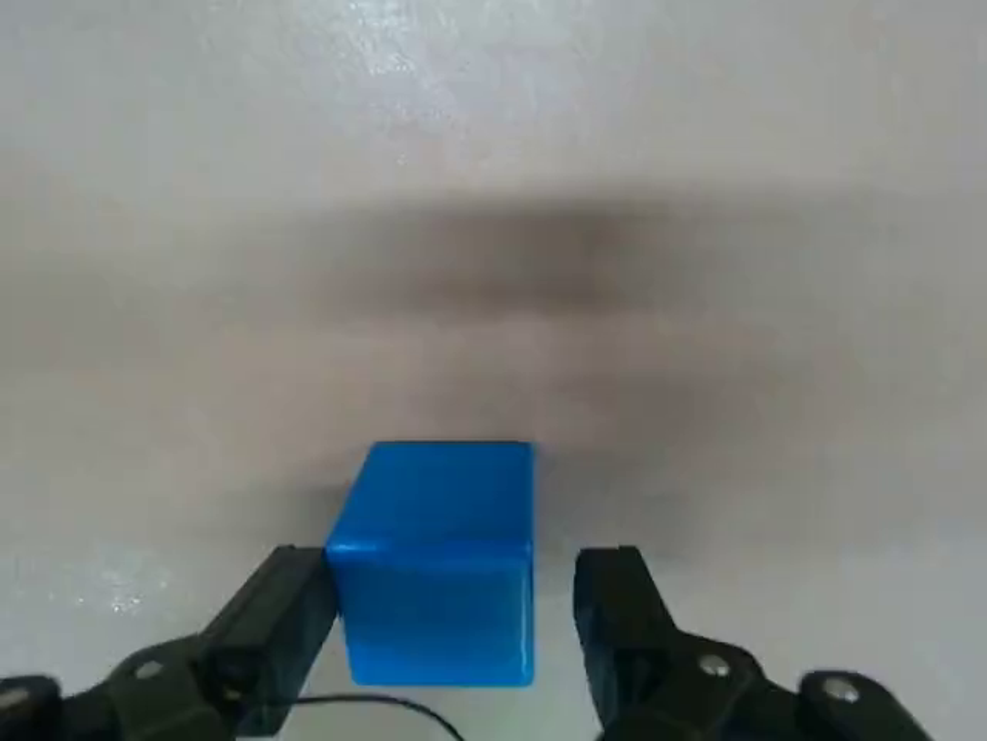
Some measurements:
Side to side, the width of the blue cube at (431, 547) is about 0.05 m.
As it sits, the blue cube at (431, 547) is 0.05 m tall.
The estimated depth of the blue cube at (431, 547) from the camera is 0.14 m.
